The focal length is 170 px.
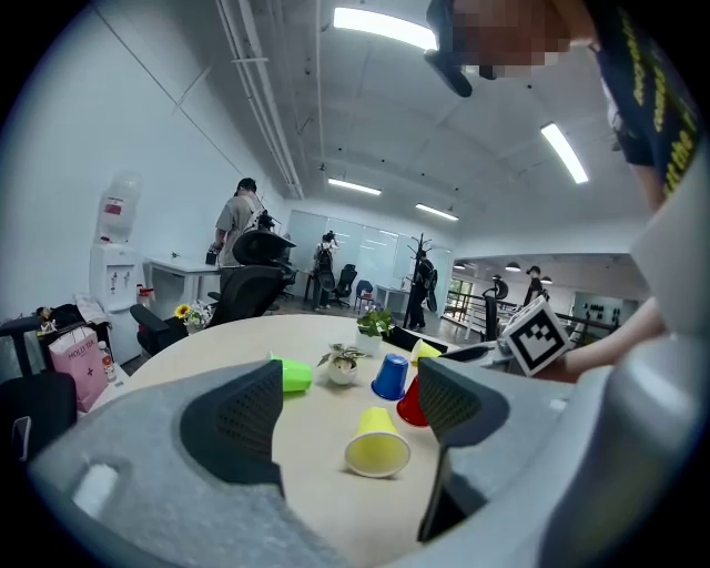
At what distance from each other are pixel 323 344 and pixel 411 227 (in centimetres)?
501.0

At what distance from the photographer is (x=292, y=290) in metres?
4.17

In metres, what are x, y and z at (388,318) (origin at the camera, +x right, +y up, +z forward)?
(0.100, -0.114, 0.463)

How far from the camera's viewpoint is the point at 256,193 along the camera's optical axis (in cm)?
274.5

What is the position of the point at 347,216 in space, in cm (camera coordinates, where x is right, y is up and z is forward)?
(-16.8, 176.7, 459.0)

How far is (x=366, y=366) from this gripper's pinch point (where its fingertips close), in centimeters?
33.9

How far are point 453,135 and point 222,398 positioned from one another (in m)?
3.92

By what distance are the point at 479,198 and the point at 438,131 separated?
8.631 feet

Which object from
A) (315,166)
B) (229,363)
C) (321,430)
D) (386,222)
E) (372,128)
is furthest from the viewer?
(386,222)

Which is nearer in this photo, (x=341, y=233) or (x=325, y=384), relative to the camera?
(x=325, y=384)

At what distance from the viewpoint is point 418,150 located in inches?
114.31

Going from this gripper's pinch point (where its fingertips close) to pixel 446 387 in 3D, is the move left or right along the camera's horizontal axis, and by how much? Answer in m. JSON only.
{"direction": "right", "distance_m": 0.031}

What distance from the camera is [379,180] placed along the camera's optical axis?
406.6 centimetres

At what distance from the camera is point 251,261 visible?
22.71 inches

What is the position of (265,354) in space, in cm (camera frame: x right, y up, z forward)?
(-20.8, -17.9, 35.1)

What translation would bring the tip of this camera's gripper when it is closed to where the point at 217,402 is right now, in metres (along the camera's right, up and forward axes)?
(-0.051, 0.014, -0.073)

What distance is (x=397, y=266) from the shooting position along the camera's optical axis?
4771 mm

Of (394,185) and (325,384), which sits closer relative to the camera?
(325,384)

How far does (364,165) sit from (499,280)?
3.80 meters

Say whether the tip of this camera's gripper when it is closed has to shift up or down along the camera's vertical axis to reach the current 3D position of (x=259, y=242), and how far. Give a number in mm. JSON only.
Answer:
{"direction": "up", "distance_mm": 193}

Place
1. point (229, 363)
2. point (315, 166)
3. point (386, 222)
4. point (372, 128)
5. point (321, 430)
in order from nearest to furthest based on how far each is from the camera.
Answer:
point (321, 430) < point (229, 363) < point (372, 128) < point (315, 166) < point (386, 222)

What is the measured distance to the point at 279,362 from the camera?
0.08m

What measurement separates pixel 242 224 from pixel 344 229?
347.0 cm

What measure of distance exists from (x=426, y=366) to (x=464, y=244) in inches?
231.40

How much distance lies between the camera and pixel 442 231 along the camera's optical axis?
491.1 cm

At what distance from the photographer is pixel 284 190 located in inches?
161.67

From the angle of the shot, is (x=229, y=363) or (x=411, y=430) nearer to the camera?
(x=411, y=430)
